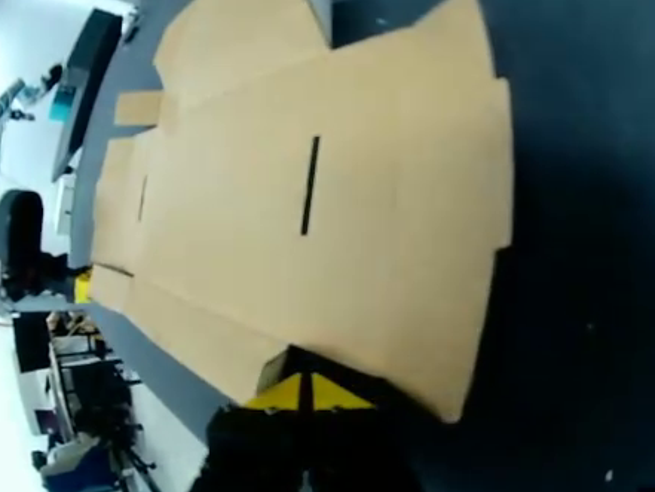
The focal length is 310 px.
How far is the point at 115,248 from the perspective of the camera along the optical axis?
0.259 meters

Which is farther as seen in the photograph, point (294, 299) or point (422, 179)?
point (294, 299)

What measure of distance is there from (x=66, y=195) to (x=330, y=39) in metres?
2.762

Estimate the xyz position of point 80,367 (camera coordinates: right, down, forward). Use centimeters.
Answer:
(-195.4, 96.9, 176.4)

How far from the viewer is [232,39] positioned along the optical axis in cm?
18.2

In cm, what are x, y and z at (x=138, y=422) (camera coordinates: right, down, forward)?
(-163.3, 155.7, 203.9)

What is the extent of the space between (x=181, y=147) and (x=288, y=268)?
14.1 cm

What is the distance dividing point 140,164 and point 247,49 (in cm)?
16.1

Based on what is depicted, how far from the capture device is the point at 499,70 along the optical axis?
0.086m

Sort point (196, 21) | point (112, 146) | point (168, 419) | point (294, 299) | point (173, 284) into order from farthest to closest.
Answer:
point (168, 419) → point (112, 146) → point (196, 21) → point (173, 284) → point (294, 299)

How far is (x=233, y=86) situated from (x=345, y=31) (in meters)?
0.082

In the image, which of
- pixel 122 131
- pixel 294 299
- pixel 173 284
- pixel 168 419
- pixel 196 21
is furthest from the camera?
pixel 168 419

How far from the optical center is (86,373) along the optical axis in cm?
179.0

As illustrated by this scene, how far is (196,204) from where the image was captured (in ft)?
0.598

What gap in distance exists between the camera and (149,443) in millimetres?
1939

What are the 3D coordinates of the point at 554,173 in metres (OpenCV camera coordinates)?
(0.071, -0.023, 0.076)

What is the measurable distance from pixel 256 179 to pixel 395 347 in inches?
4.06

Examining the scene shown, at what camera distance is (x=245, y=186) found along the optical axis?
0.509 feet

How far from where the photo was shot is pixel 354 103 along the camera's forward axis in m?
0.120

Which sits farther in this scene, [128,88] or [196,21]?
[128,88]

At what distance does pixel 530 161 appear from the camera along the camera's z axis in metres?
0.081

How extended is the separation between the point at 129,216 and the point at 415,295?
0.273m

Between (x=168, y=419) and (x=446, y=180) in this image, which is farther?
(x=168, y=419)
